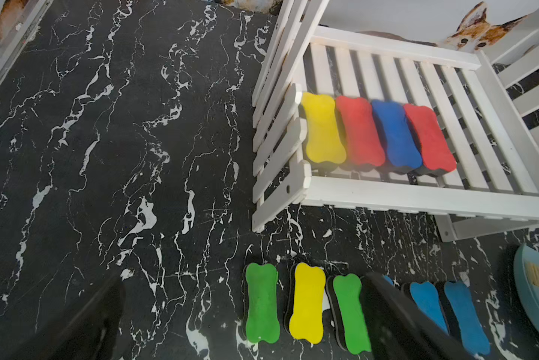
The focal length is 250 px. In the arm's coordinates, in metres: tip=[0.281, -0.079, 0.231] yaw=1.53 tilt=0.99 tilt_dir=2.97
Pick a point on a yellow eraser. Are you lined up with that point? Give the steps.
Yellow eraser: at (305, 322)
Where the gripper would land, going straight down: (205, 293)
Error right in the image ≈ 0.109 m
Error up in the image ≈ -0.027 m
Image right, in the arm's axes = (cos(yaw), sin(yaw)) = (cos(1.53), sin(1.53)) = (0.041, 0.999)
Image up, in the arm's axes = (-sin(yaw), cos(yaw)) = (-0.999, 0.041)
Move = error right * image right + error up * image up = 0.109 * (0.041, 0.999) + (-0.027) * (-0.999, 0.041) = (0.031, 0.108) m
Target = tip + move = (0.281, -0.079) + (0.031, 0.108) = (0.312, 0.029) m
Distance to move = sqrt(0.031^2 + 0.108^2) = 0.112 m
Lined up (within 0.02 m)? 0.112 >= 0.02, so no
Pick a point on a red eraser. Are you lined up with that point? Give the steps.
Red eraser: at (365, 152)
Where the gripper would land, going straight down: (205, 293)
Error right in the image ≈ 0.124 m
Error up in the image ≈ 0.102 m
Image right, in the arm's axes = (cos(yaw), sin(yaw)) = (cos(1.53), sin(1.53)) = (0.041, 0.999)
Image up, in the arm's axes = (-sin(yaw), cos(yaw)) = (-0.999, 0.041)
Move = error right * image right + error up * image up = 0.124 * (0.041, 0.999) + 0.102 * (-0.999, 0.041) = (-0.097, 0.128) m
Target = tip + move = (0.281, -0.079) + (-0.097, 0.128) = (0.184, 0.049) m
Distance to move = sqrt((-0.097)^2 + 0.128^2) = 0.161 m
Lined up (within 0.02 m)? 0.161 >= 0.02, so no
